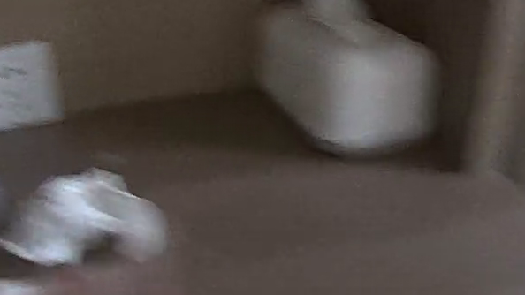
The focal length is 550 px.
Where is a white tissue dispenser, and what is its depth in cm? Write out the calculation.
Position in the image: (359, 86)
Edges: (344, 153), (349, 18)
Size in the image = sqrt((349 - 344)^2 + (153 - 18)^2) = 135 px
Actual size: about 11.2 cm
Depth = focal length * actual size / size in the image = 550 * 11.2 / 135 = 45.6 cm
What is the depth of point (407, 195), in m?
0.403
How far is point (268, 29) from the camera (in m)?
0.523
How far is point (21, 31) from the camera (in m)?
0.491
